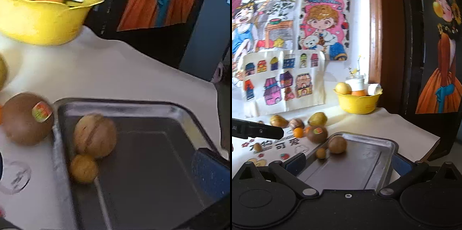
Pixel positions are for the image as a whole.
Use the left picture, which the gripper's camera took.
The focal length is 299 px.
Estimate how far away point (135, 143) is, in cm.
35.7
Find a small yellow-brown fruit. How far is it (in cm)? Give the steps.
Position in the image: (83, 168)
Opposite edges: (69, 169), (98, 169)
Span in the image = 98 - 69 = 29 px
Physical span ≈ 2.8 cm
Depth = focal length * physical span / span in the image = 299 * 2.8 / 29 = 28.9 cm
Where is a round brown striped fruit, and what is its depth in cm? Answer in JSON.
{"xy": [95, 135], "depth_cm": 30.6}
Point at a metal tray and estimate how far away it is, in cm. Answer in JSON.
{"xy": [179, 121], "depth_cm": 41.1}
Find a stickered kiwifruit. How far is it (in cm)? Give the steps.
Position in the image: (27, 118)
Opposite edges: (27, 92), (27, 146)
Span in the image = 146 - 92 = 54 px
Physical span ≈ 5.7 cm
Depth = focal length * physical span / span in the image = 299 * 5.7 / 54 = 31.6 cm
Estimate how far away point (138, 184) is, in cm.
29.8
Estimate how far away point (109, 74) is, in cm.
50.5
